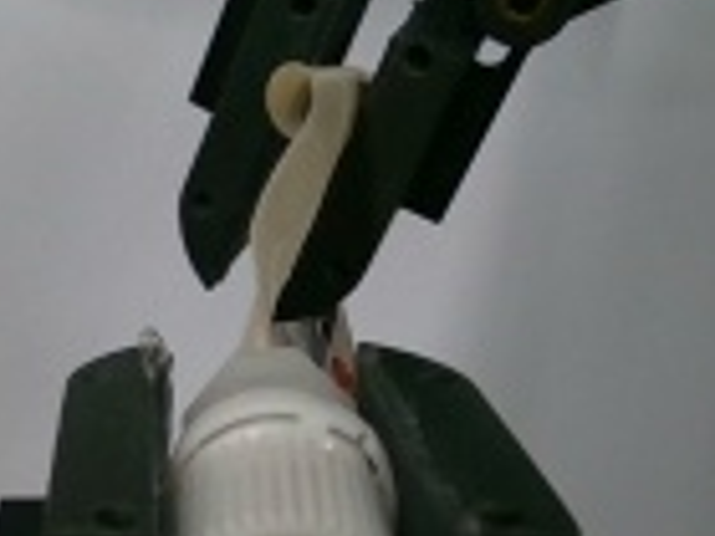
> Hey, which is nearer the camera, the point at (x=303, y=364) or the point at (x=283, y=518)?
point at (x=283, y=518)
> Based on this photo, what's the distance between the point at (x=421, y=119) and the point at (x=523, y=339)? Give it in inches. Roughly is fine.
8
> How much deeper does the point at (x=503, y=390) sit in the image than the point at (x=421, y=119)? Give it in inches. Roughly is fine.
7
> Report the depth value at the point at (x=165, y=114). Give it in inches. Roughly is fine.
14
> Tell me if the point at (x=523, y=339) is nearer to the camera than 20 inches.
yes
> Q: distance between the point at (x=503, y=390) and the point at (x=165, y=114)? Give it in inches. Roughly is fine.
5
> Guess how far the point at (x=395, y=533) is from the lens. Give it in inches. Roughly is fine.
4
